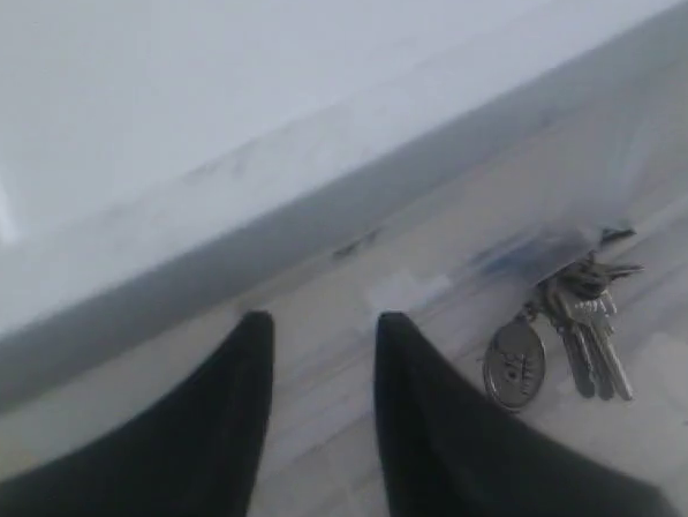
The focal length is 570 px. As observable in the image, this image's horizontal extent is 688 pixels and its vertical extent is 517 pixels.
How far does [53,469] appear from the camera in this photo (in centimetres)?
6.2

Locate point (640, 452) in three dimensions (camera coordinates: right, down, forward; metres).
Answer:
(0.144, 0.094, 0.287)

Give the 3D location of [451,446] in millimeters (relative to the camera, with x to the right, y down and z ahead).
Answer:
(14, 24, 77)

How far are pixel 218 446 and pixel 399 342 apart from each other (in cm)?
4.6

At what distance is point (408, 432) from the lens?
105 mm

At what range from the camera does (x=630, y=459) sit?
0.939 ft

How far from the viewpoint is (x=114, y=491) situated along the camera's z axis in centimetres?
5.6

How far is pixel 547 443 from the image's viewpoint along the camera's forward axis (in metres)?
0.072

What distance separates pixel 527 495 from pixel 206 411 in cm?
4.3

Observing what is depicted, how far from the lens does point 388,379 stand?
0.117 metres

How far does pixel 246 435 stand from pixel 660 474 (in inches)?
10.33

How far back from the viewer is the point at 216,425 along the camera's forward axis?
75 millimetres

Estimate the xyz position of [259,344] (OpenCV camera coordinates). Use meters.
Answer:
(-0.015, 0.015, 0.103)

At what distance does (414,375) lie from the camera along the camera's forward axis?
9.7 centimetres

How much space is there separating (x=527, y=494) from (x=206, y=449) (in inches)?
1.40

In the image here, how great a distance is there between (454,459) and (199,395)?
0.120 feet

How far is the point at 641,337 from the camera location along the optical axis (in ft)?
1.053

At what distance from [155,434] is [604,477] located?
5.2 cm
